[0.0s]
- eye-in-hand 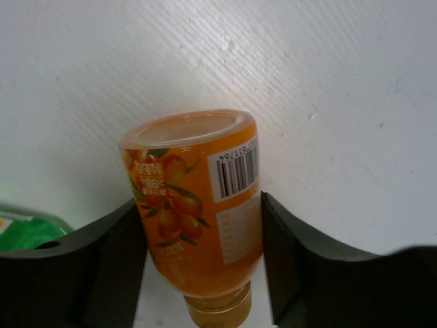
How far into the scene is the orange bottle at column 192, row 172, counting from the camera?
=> 97 mm
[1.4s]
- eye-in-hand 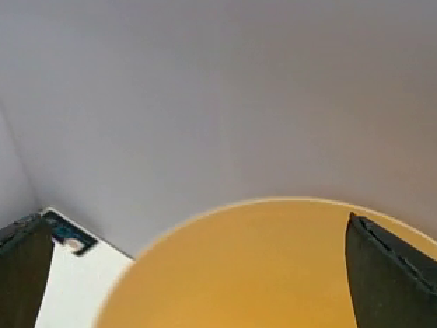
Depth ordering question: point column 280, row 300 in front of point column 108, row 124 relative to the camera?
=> Yep
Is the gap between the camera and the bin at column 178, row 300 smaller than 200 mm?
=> Nope
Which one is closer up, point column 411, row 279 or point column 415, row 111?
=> Point column 411, row 279
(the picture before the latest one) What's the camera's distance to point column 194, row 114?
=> 157 mm
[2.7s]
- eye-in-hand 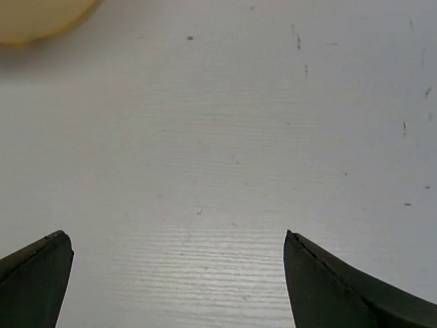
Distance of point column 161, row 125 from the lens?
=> 383 mm
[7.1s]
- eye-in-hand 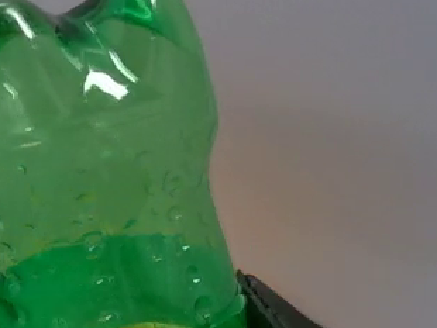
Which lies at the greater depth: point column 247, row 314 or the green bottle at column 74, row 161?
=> Point column 247, row 314
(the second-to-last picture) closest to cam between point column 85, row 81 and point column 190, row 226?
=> Point column 190, row 226
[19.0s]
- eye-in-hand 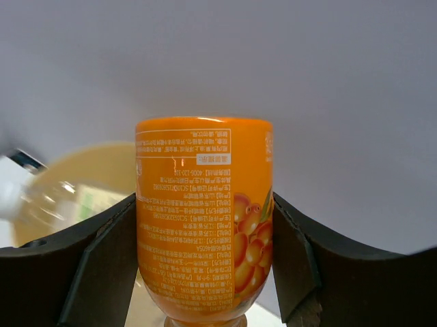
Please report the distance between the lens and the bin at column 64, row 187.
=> 380 mm
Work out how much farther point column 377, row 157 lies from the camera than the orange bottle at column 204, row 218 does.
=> 168 mm
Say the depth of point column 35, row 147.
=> 662 mm
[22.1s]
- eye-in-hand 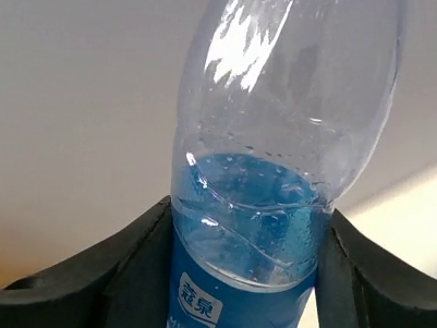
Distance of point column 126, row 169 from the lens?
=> 295 mm
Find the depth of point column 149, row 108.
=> 247 mm
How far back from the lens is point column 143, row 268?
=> 101 mm
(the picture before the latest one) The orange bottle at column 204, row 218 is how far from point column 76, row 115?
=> 493 mm
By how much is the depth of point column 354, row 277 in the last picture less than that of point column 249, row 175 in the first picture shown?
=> 34 mm
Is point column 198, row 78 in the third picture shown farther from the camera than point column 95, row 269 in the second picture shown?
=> Nope
